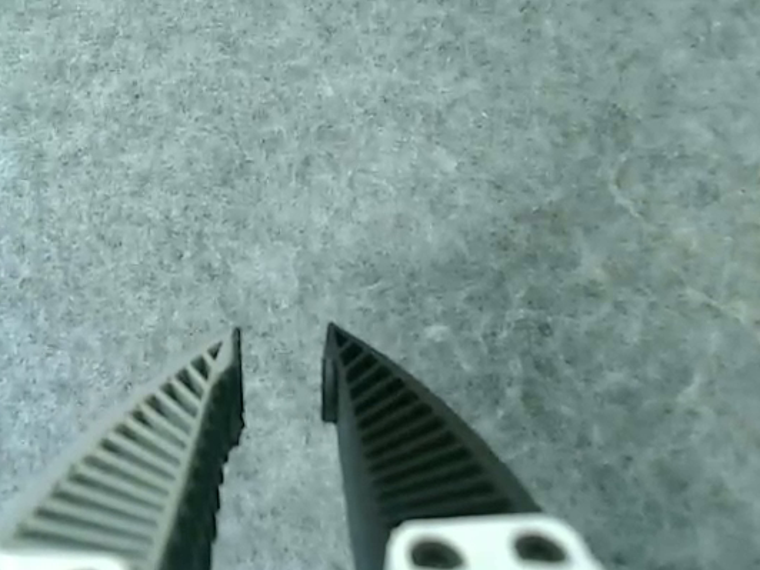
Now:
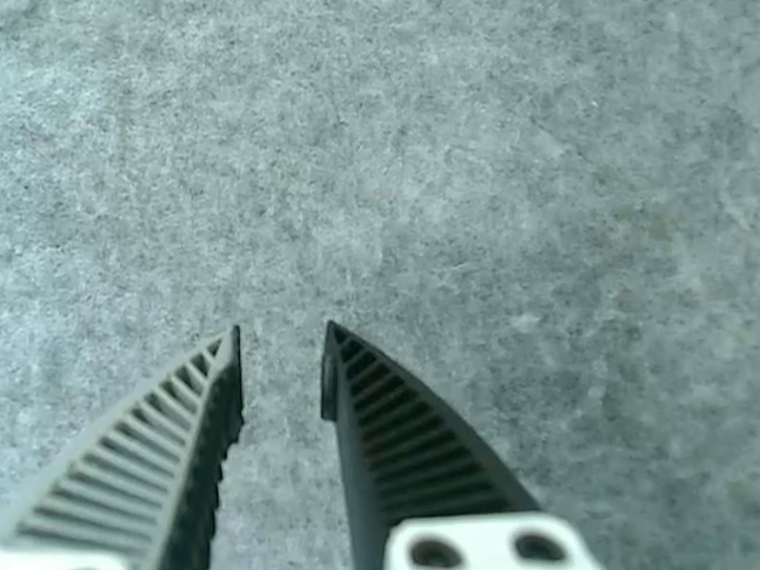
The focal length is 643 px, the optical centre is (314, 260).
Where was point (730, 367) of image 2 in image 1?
[641, 350]
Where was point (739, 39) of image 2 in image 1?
[612, 37]
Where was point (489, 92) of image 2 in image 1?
[384, 115]
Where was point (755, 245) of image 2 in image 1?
[647, 230]
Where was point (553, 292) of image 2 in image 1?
[466, 298]
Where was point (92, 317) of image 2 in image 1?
[26, 379]
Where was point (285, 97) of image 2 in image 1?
[190, 143]
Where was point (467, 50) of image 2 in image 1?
[360, 78]
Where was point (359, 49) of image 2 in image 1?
[257, 88]
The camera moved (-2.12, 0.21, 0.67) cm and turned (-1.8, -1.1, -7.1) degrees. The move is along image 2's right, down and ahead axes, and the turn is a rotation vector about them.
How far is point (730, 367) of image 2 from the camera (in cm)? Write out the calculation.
Same point in image 1: (641, 350)
Lens distortion: small
Without the rotation = (641, 350) rotated by (1.8, 1.1, 7.1) degrees = (642, 371)
Shift in x = 642 − 730 = -88 px
Pixels from centre = 642 − 314 = 328 px
Depth = (focal length × move right − pixels from centre × move ahead) ÷ shift = (643 × (-2.12) − 328 × 0.67) ÷ (-88) = (-1363.16 − 219.76) ÷ (-88) = -1582.92 ÷ (-88) = 18.0 cm
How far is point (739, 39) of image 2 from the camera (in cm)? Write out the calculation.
Same point in image 1: (612, 37)
Lens distortion: small
Without the rotation = (612, 37) rotated by (1.8, 1.1, 7.1) degrees = (658, 52)
Shift in x = 658 − 739 = -81 px
Pixels from centre = 658 − 314 = 344 px
Depth = (focal length × move right − pixels from centre × move ahead) ÷ shift = (643 × (-2.12) − 344 × 0.67) ÷ (-81) = (-1363.16 − 230.48) ÷ (-81) = -1593.64 ÷ (-81) = 19.7 cm
